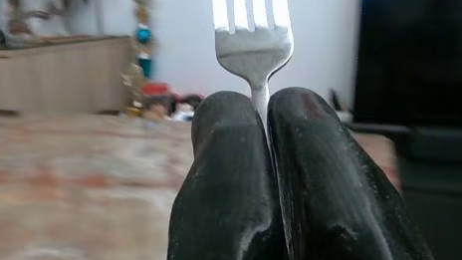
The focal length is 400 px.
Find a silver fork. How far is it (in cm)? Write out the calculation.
Pixel: (253, 52)
Opposite edges: (215, 29), (290, 22)
Size in pixels = sqrt((290 - 215)**2 + (29 - 22)**2) = 75 px
Real size ~ 2.2 cm
Distance = focal length * real size / size in pixels = 400 * 2.2 / 75 = 11.7 cm
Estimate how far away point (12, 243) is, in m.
0.431
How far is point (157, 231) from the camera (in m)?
0.448
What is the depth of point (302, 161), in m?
0.068
